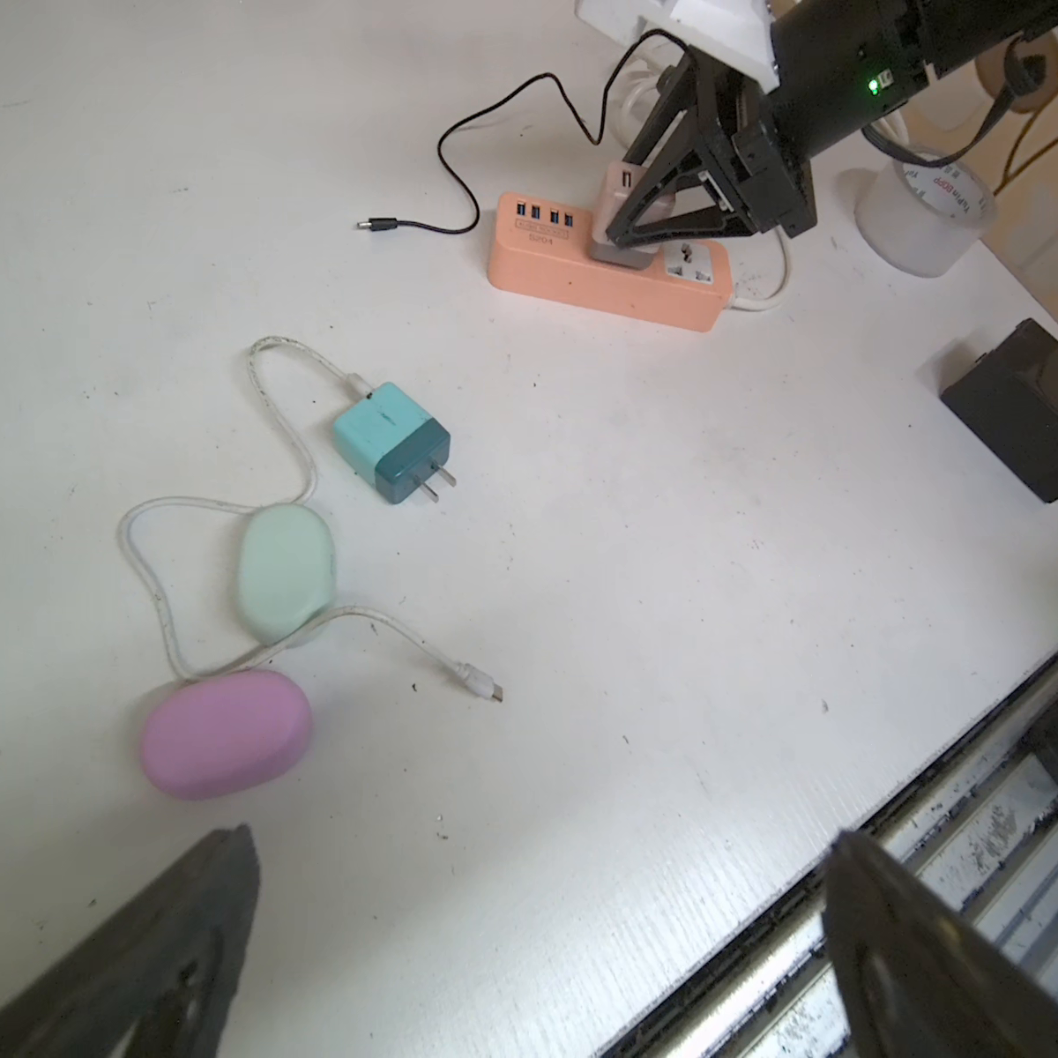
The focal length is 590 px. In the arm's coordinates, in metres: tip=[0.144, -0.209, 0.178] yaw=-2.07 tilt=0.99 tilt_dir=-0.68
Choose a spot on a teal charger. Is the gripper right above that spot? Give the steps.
Teal charger: pixel (391, 438)
Spot straight below the gripper: (428, 866)
Offset right in the image ≈ -0.035 m
Offset up in the image ≈ 0.170 m
Image right, in the arm's axes = (cos(yaw), sin(yaw)) = (cos(-2.07), sin(-2.07)) = (-0.479, -0.878)
Image up, in the arm's axes = (-sin(yaw), cos(yaw)) = (0.878, -0.479)
Move = offset right × image right + offset up × image up = -0.035 × (-0.479, -0.878) + 0.170 × (0.878, -0.479) = (0.166, -0.051) m
New position = tip + move = (0.144, -0.209) + (0.166, -0.051) = (0.310, -0.260) m
Length of the move = √(0.166² + (-0.051)²) = 0.174 m
Lined up (within 0.02 m)? 0.174 ≥ 0.02, so no
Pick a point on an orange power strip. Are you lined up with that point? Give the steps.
Orange power strip: pixel (679, 292)
Spot straight below the gripper: (428, 866)
Offset right in the image ≈ 0.129 m
Offset up in the image ≈ 0.299 m
Image right, in the arm's axes = (cos(yaw), sin(yaw)) = (cos(-2.07), sin(-2.07)) = (-0.479, -0.878)
Image up, in the arm's axes = (-sin(yaw), cos(yaw)) = (0.878, -0.479)
Move = offset right × image right + offset up × image up = 0.129 × (-0.479, -0.878) + 0.299 × (0.878, -0.479) = (0.201, -0.256) m
New position = tip + move = (0.144, -0.209) + (0.201, -0.256) = (0.345, -0.465) m
Length of the move = √(0.201² + (-0.256)²) = 0.325 m
Lined up (within 0.02 m)? 0.325 ≥ 0.02, so no
